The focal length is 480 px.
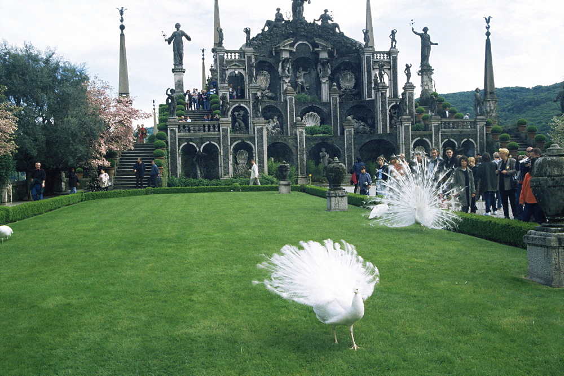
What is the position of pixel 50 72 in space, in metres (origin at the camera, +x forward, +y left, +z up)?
(26.84, 12.96, 6.46)

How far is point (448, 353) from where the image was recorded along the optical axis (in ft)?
15.3

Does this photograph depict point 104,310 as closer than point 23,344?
No

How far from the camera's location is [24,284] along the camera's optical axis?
7449mm

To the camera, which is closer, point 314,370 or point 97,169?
point 314,370

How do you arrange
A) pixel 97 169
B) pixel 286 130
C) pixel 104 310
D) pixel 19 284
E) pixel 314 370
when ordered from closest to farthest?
pixel 314 370 < pixel 104 310 < pixel 19 284 < pixel 97 169 < pixel 286 130

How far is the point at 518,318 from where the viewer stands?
5.56m

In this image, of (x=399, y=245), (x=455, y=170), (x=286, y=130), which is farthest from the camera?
(x=286, y=130)

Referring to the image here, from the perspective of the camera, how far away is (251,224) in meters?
13.2

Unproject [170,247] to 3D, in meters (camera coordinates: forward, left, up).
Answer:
(10.10, 2.35, -1.25)

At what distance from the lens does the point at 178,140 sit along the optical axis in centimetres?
3984

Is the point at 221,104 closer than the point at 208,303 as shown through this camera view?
No

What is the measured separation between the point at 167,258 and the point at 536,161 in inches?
254

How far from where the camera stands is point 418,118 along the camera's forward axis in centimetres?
4759

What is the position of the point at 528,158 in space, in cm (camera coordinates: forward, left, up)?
(1164, -598, 71)

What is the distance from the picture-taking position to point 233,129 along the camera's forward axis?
152 ft

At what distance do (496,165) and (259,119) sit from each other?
1156 inches

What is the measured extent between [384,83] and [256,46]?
14899mm

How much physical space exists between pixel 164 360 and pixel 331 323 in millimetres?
1655

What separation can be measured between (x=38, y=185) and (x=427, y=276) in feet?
58.9

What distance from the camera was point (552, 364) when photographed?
14.5 ft

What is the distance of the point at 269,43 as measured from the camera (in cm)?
5356

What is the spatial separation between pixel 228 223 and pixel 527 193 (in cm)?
756
